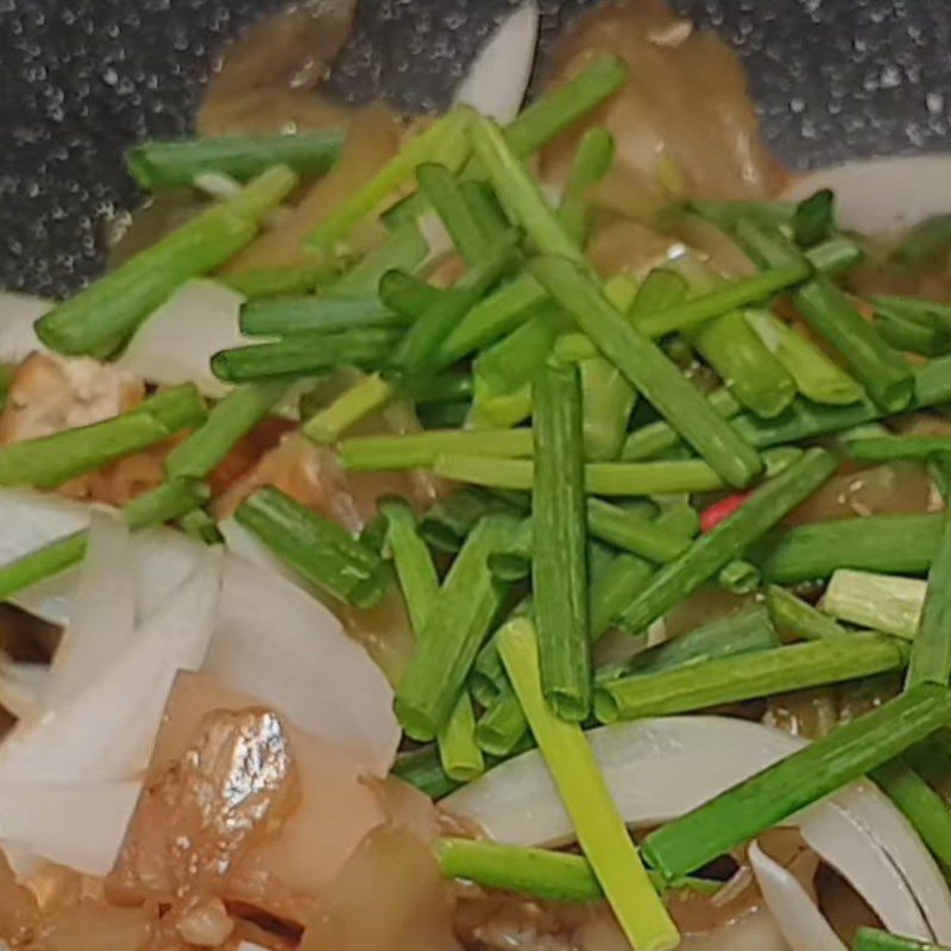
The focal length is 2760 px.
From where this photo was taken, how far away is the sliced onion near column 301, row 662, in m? around 0.331 meters
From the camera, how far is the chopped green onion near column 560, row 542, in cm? around 31.9 centimeters
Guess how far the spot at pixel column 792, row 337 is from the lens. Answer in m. around 0.334 meters
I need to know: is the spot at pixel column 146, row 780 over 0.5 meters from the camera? no
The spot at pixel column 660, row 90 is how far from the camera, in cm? around 38.5 centimeters
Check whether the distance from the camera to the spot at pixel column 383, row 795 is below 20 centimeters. no
